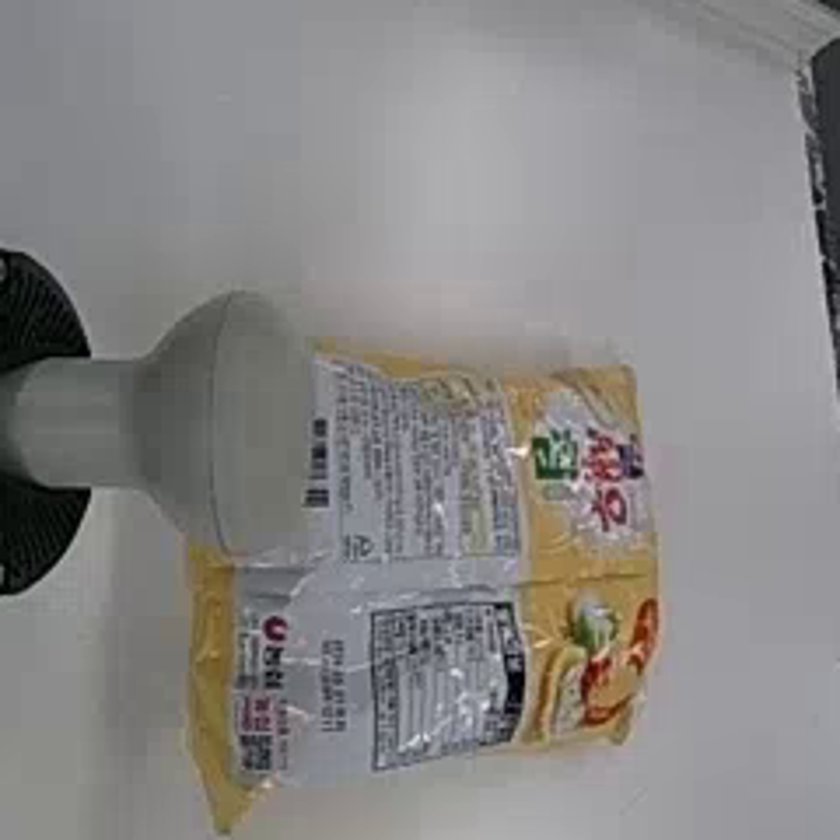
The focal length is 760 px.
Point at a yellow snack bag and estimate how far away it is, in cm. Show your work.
Location: (435, 635)
Opposite edges: (425, 365), (425, 761)
Span in the image = 761 − 365 = 396 px
True span ≈ 14.7 cm
Distance from the camera = focal length × true span / span in the image = 760 × 14.7 / 396 = 28.2 cm
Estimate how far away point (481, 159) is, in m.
0.41
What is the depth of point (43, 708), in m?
0.27
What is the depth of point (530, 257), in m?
0.42
